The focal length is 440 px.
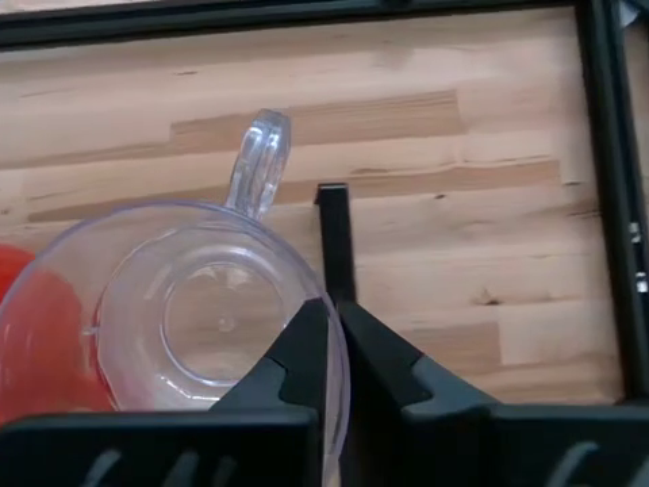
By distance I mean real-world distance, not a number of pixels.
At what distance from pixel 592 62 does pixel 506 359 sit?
0.772ft

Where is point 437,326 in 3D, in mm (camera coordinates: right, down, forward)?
(84, 63, 336)

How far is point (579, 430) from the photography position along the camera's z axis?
3.6 centimetres

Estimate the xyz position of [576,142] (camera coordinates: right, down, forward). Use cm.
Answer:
(19.6, -7.9, 35.4)

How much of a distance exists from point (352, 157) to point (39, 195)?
0.24 meters

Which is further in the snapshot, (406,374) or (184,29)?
(184,29)

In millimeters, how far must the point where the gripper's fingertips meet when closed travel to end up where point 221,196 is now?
244

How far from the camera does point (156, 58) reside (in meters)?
0.34

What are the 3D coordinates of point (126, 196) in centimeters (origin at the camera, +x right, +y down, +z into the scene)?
(-15.3, -3.6, 32.7)

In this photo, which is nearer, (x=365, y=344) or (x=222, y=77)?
(x=365, y=344)

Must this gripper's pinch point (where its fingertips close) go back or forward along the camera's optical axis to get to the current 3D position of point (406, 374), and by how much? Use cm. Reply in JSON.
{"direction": "back", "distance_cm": 4.0}

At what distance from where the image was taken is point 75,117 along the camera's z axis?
328 millimetres

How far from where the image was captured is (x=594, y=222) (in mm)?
351

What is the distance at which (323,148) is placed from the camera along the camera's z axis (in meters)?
0.34

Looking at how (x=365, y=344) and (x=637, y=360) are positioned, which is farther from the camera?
(x=637, y=360)

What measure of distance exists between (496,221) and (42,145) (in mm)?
357

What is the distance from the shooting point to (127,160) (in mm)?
329

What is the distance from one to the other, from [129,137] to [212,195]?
0.08 m

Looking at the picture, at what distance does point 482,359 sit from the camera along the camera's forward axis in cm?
33.7

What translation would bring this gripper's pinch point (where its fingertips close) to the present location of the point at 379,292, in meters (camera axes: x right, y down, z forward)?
(0.038, 0.019, 0.226)

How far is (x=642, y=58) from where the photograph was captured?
0.36 meters

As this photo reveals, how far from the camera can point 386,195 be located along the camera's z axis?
34.1 centimetres

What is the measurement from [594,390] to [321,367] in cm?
34.9

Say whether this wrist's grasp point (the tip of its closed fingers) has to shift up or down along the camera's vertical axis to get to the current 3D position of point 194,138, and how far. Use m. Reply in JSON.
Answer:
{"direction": "up", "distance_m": 0.100}

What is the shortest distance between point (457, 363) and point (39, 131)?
368 millimetres
